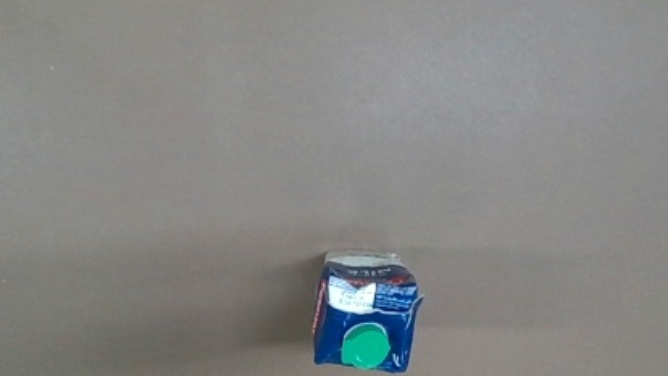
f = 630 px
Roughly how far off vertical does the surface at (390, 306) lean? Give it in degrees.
Around 83 degrees
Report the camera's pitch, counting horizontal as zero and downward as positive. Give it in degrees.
Around 85 degrees
